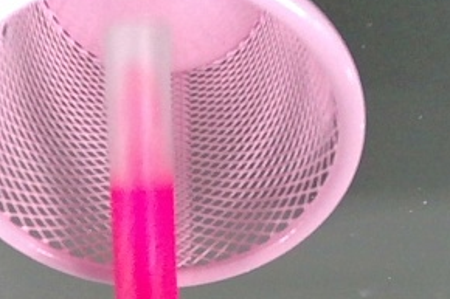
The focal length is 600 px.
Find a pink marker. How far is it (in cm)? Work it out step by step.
Location: (140, 76)
Edge pixels: (115, 290), (177, 288)
Size in the image = √((177 - 115)² + (290 - 288)²) = 62 px
Physical size ≈ 1.4 cm
Depth = focal length × physical size / size in the image = 600 × 1.4 / 62 = 13.5 cm
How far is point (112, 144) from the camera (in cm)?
13.3
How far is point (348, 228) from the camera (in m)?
0.29
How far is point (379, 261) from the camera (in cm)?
30.7
